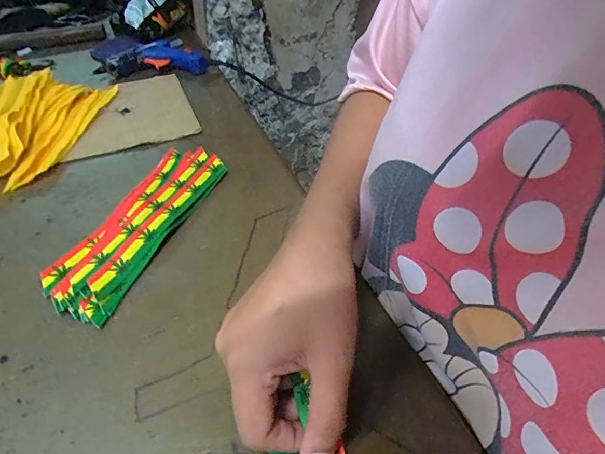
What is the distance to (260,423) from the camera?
183mm

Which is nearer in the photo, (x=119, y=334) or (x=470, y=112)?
(x=470, y=112)

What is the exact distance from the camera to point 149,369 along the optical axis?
9.46 inches

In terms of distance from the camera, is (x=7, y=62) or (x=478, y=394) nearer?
(x=478, y=394)

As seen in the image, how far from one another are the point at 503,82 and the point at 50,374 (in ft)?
0.960

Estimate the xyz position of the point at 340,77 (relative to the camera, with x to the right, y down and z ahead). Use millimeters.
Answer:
(62, -243, 622)

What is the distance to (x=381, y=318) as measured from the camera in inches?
10.75

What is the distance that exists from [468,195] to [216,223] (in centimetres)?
22.0

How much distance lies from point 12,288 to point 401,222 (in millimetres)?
282

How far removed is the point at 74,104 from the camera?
46.1 centimetres

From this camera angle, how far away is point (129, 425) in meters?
0.217

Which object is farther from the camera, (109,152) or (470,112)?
(109,152)

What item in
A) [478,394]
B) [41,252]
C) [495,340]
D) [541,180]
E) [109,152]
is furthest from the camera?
[109,152]

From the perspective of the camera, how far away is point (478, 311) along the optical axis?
186mm

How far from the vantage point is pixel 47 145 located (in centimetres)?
40.8

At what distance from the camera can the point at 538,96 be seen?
5.78 inches

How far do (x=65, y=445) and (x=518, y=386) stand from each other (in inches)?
9.19

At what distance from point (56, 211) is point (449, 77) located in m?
0.338

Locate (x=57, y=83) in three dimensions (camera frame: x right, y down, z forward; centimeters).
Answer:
(-31.3, -18.3, 49.4)

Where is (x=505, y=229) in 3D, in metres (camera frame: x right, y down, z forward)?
(0.086, 0.001, 0.162)

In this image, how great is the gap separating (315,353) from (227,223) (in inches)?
6.89

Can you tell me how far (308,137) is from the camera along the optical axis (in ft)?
2.229

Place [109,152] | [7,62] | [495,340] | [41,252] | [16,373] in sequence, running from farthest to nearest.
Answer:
1. [7,62]
2. [109,152]
3. [41,252]
4. [16,373]
5. [495,340]
